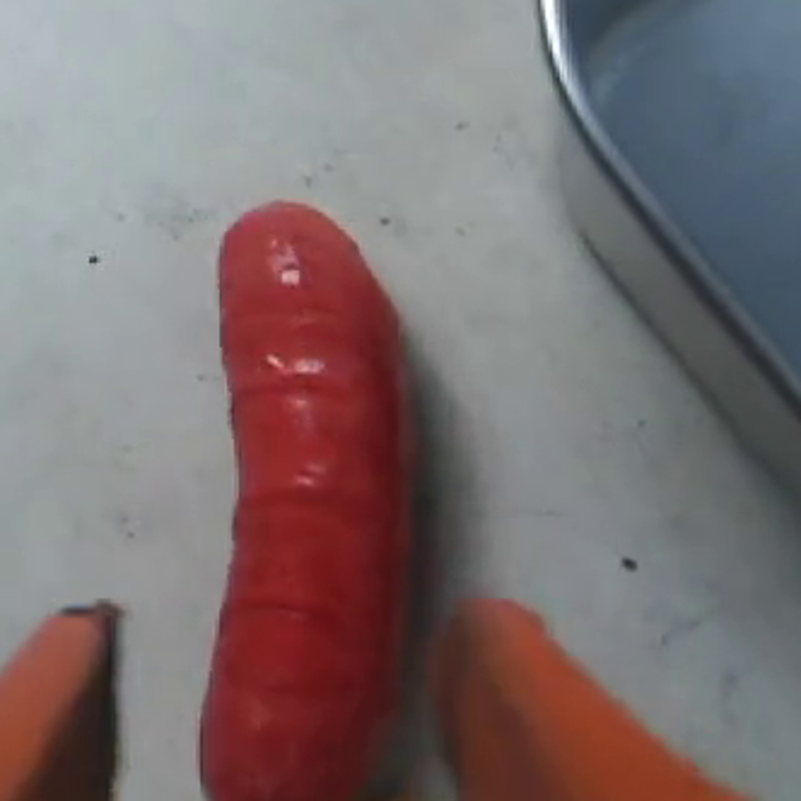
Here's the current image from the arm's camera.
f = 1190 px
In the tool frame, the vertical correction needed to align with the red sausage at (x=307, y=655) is 2 cm down.
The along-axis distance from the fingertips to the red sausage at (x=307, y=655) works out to 4 cm.
